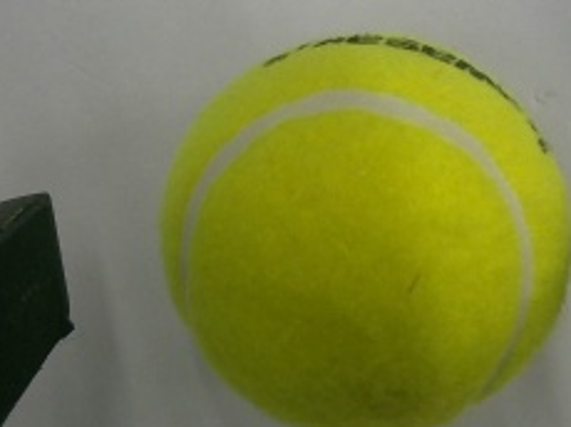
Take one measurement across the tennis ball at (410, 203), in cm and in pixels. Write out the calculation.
Physical size ≈ 5.6 cm
Opposite edges: (200, 345), (530, 124)
Size in pixels = sqrt((530 - 200)^2 + (345 - 124)^2) = 397 px
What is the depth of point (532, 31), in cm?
12.5
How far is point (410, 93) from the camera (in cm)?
6.8
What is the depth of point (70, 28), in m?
0.13
